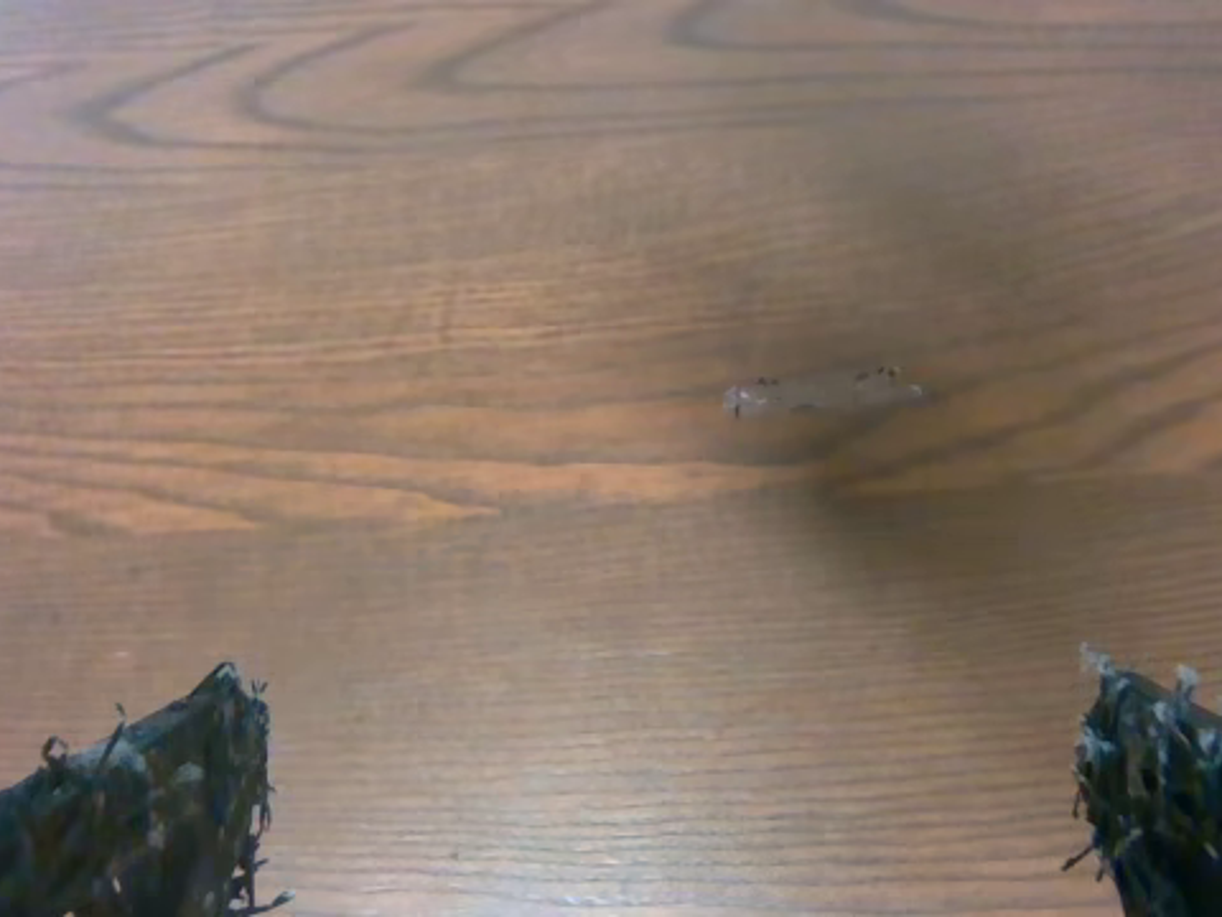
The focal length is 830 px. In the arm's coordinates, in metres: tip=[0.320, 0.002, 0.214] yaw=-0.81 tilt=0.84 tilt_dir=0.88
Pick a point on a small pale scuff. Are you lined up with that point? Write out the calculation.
Small pale scuff: at (823, 396)
Where the gripper would land, going straight down: (730, 793)
Gap right in the image ~ 0.043 m
Gap up in the image ~ 0.155 m
Image right, in the arm's axes = (cos(yaw), sin(yaw)) = (cos(-0.81), sin(-0.81)) = (0.689, -0.724)
Image up, in the arm's axes = (-sin(yaw), cos(yaw)) = (0.724, 0.689)
Move = gap right * image right + gap up * image up = 0.043 * (0.689, -0.724) + 0.155 * (0.724, 0.689) = (0.142, 0.076) m
New position = tip + move = (0.320, 0.002) + (0.142, 0.076) = (0.462, 0.078) m
Length of the move = sqrt(0.142**2 + 0.076**2) = 0.161 m
Lined up (within 0.02 m)? 0.161 >= 0.02, so no
